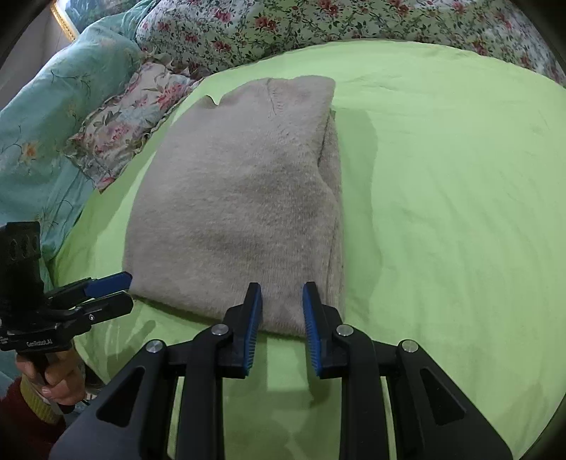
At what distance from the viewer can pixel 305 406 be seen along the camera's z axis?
10.2cm

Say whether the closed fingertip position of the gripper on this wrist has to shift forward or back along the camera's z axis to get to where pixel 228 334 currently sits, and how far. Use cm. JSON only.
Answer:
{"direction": "back", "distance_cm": 5.5}

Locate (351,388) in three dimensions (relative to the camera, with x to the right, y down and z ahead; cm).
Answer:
(2.0, 4.5, 5.0)

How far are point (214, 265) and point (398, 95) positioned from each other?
27.7 centimetres

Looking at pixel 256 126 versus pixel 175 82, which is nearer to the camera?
pixel 256 126

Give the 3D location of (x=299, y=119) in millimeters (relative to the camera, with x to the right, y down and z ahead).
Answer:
(15, -93, 159)

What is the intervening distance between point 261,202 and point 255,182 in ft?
0.053

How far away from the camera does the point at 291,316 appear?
117mm

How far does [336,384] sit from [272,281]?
0.076m

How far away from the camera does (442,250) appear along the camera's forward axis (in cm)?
11.9

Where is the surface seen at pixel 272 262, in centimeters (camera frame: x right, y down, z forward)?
(-0.5, 1.7, 12.8)

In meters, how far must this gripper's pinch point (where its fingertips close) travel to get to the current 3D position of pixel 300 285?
0.016

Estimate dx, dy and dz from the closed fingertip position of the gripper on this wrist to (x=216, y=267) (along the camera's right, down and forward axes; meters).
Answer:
(-0.044, -0.014, 0.010)

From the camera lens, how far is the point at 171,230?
0.158 m

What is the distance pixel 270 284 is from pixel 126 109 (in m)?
0.629

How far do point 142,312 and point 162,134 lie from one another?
0.430 m

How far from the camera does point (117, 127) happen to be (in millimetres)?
409

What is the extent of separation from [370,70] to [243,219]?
30.4 cm

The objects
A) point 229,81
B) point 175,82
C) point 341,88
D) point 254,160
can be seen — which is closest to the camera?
point 254,160

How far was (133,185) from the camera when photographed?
0.363m

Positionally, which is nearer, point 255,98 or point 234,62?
point 255,98

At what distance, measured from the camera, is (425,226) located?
13.2 cm

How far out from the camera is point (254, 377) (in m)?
0.121

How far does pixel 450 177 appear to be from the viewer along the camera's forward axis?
0.445 feet

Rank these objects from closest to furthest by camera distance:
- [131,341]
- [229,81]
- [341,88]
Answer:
[131,341], [341,88], [229,81]

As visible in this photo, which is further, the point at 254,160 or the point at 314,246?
the point at 254,160

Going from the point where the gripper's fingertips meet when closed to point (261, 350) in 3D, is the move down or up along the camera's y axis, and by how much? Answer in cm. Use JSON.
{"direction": "down", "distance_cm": 4.1}
